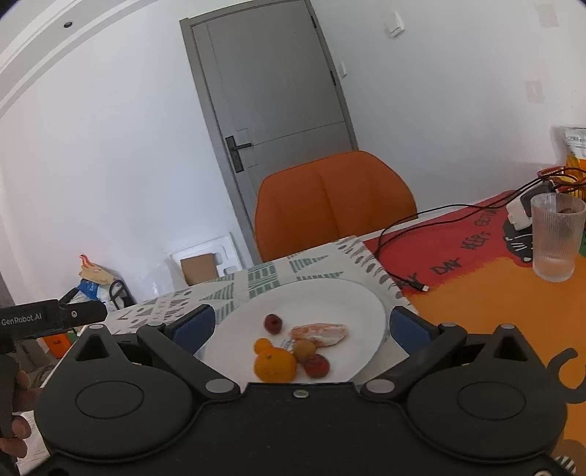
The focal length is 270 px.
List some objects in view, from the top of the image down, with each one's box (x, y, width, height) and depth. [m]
- gray door: [192, 0, 161, 222], 1.478 m
- orange leather chair: [255, 151, 161, 111], 0.793 m
- brown cardboard box: [180, 254, 39, 32], 1.705 m
- white plate: [204, 279, 182, 111], 0.294 m
- small brown round fruit: [264, 314, 19, 21], 0.326 m
- wrapped pink snack: [290, 323, 58, 24], 0.282 m
- small orange fruit: [253, 338, 20, 17], 0.289 m
- small brown round fruit: [293, 339, 24, 25], 0.264 m
- orange fruit: [254, 347, 43, 36], 0.239 m
- small brown round fruit: [303, 354, 27, 24], 0.239 m

